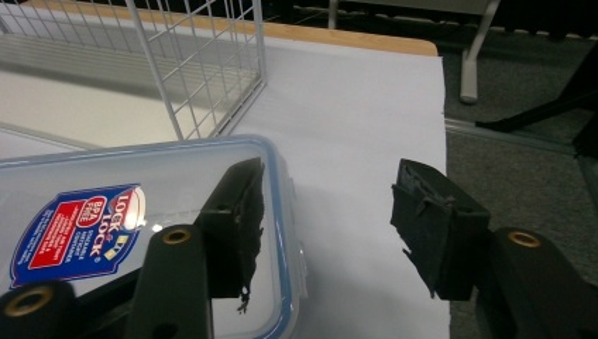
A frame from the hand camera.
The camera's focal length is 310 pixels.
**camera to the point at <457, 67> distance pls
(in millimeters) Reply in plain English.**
The distance from the camera to the point at <457, 67> is 1596 millimeters.

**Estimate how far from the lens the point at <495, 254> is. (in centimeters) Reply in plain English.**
Relative to the camera, the point at <495, 254> sits at a depth of 6.7 centimeters.

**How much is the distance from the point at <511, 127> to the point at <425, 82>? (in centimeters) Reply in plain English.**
The point at <425, 82> lies at a distance from the point at <511, 127> of about 113.0 centimeters.

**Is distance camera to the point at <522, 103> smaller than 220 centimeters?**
Yes

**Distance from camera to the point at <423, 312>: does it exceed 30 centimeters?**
No

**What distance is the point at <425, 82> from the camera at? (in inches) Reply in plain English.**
The depth of the point at <425, 82> is 13.7 inches.

